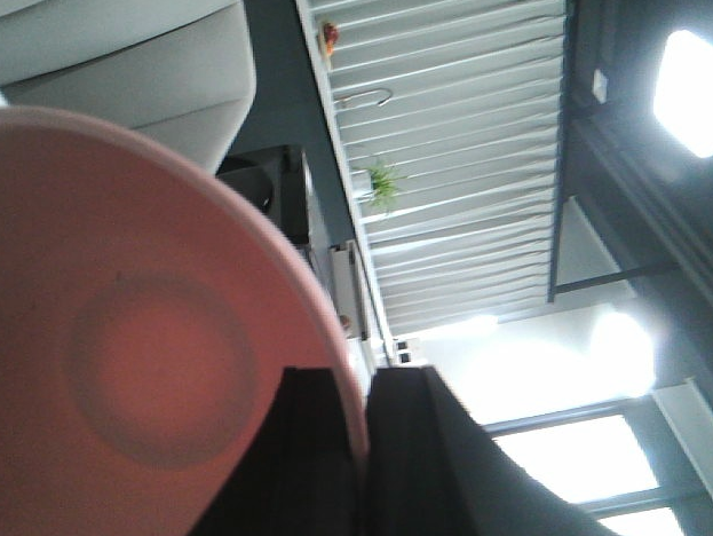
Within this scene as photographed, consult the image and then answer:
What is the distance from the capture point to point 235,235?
0.13m

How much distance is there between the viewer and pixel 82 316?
15.4 centimetres

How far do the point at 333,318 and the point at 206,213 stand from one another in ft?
0.15

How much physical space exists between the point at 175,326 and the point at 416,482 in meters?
0.09

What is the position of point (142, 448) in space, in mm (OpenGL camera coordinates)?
(-59, -49, -156)

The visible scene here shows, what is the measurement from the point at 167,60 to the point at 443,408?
3.380 feet

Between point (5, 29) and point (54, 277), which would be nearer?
point (54, 277)

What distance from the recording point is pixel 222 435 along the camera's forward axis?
6.10 inches

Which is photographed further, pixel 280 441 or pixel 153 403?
pixel 153 403

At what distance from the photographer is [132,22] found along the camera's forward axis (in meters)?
0.92

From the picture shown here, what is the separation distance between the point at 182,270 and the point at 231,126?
0.97 m

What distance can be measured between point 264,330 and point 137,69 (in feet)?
3.19

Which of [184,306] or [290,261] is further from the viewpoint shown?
[184,306]

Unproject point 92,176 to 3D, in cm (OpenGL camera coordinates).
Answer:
(-5.9, 2.0, -12.6)

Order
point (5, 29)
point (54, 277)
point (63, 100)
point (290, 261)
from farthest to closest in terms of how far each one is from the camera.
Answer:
point (63, 100)
point (5, 29)
point (54, 277)
point (290, 261)

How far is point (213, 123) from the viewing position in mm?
1039

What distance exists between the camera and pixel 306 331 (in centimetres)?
13.3

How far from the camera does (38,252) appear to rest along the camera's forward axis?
0.465 feet

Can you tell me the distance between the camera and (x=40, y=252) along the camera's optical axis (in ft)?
0.47

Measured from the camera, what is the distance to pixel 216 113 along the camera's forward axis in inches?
41.00

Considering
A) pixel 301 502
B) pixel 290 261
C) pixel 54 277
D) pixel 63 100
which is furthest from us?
pixel 63 100

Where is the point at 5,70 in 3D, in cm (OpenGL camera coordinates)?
(-57.0, 32.1, -90.9)
